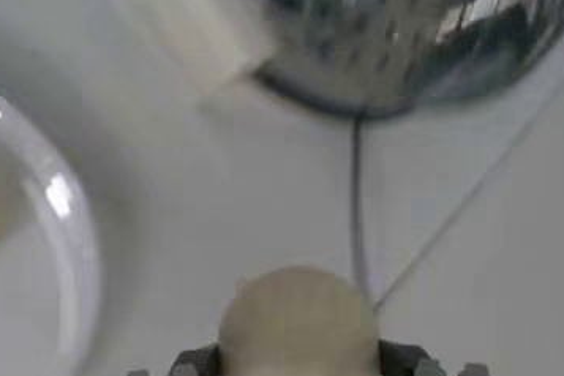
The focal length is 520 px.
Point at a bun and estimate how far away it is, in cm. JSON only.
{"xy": [299, 335], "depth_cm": 22.3}
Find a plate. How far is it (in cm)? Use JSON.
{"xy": [81, 263], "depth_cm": 41.4}
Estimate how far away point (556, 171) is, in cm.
68.0
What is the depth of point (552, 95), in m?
0.660
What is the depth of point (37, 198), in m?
0.399
